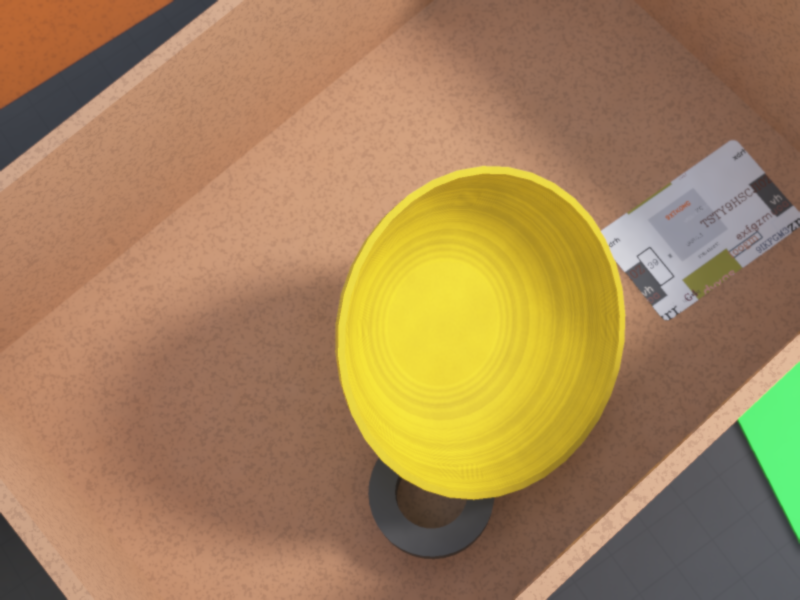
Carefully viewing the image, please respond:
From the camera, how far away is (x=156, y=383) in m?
0.554

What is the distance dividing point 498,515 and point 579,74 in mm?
224

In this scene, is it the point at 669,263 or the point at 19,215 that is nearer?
the point at 19,215

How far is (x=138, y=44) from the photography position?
0.611 m

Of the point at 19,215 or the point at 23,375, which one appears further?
the point at 23,375

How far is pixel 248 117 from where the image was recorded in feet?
1.829

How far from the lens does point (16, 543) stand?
0.542 m

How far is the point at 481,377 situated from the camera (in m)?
0.533

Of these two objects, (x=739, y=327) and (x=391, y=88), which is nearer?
(x=739, y=327)

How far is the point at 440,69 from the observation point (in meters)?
0.593

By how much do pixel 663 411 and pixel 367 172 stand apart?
0.183 metres

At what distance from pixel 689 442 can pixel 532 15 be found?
0.270 m

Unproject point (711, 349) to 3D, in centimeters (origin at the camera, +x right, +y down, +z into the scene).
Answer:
(14.6, 2.3, 54.7)

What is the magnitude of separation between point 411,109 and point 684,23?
14.1 centimetres

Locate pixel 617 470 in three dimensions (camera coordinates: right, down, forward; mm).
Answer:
(99, 78, 533)

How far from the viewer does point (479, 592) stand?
20.49 inches

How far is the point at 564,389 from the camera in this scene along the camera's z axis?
1.732ft

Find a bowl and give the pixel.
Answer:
[480, 332]
